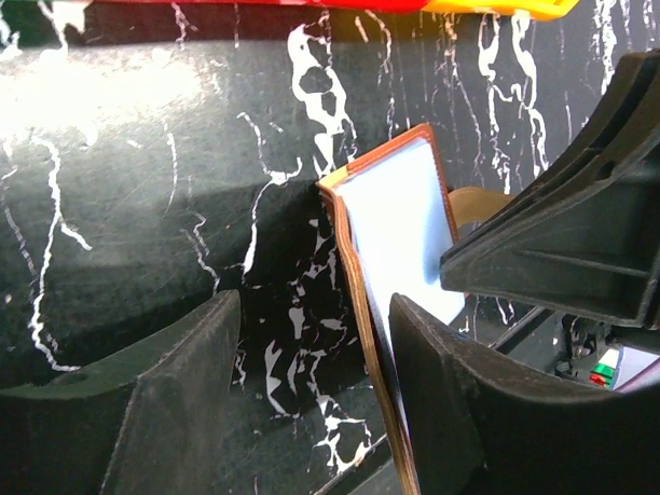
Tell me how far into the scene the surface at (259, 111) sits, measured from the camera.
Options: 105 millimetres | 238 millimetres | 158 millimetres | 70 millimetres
158 millimetres
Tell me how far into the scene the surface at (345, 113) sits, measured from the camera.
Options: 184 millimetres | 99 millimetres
184 millimetres
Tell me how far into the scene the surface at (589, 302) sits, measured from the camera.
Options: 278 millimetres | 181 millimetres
181 millimetres
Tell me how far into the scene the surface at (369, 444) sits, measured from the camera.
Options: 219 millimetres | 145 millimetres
219 millimetres
